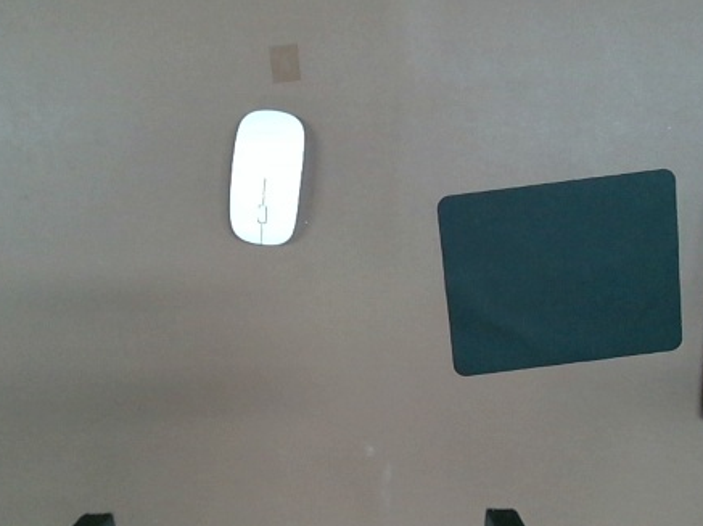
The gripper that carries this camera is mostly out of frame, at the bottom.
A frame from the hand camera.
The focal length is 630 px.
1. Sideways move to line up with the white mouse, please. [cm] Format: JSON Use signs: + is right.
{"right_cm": -5.0}
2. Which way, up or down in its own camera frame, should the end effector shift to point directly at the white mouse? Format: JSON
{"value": "up"}
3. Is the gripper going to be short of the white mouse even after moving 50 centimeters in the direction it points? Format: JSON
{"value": false}
